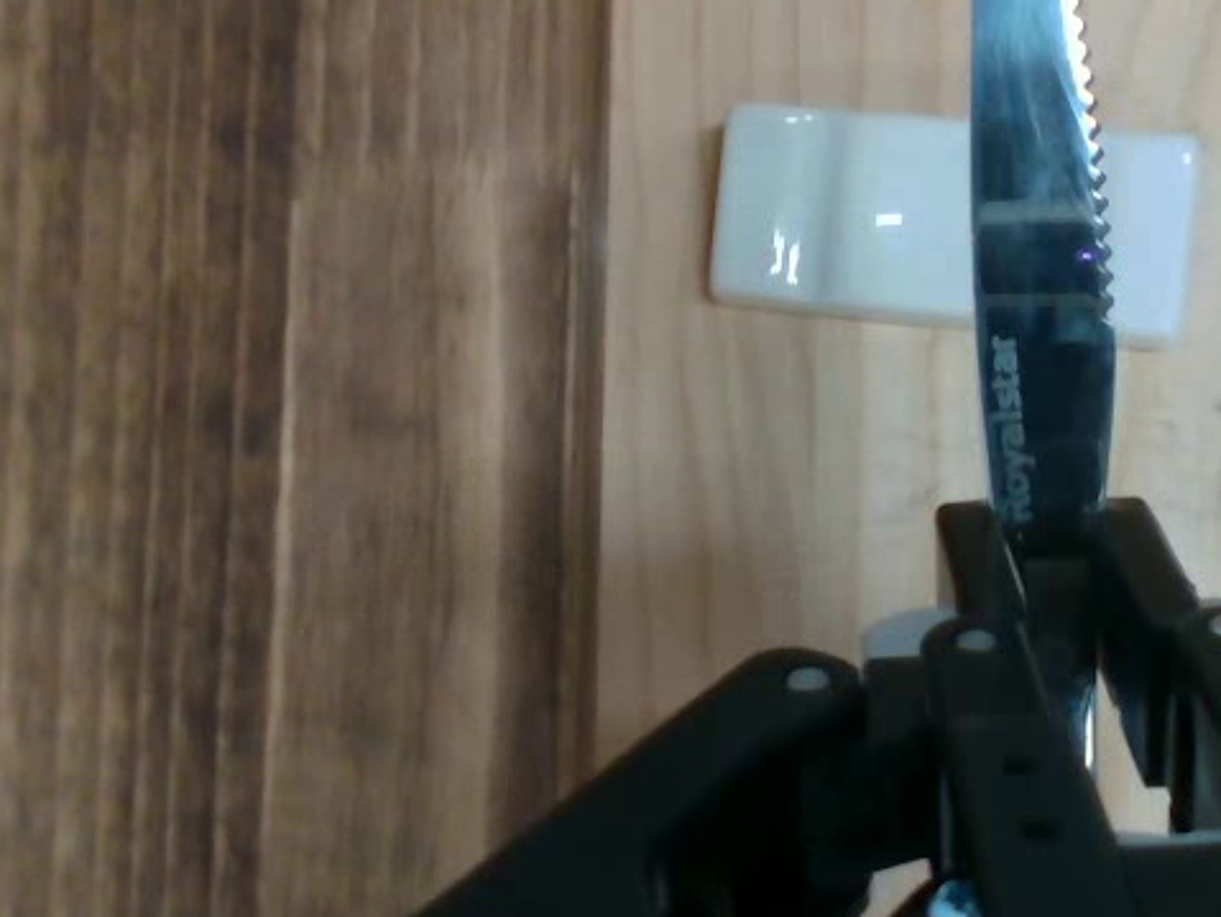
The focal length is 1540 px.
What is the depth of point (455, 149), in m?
0.25
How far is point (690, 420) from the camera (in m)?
0.35
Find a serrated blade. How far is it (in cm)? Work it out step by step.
Location: (1038, 284)
Edge pixels: (973, 172), (1100, 165)
Size in pixels = √((1100 − 973)² + (172 − 165)²) = 127 px
Actual size ≈ 1.4 cm
Distance = focal length × actual size / size in pixels = 1540 × 1.4 / 127 = 17.0 cm
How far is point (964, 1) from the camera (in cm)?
35.4
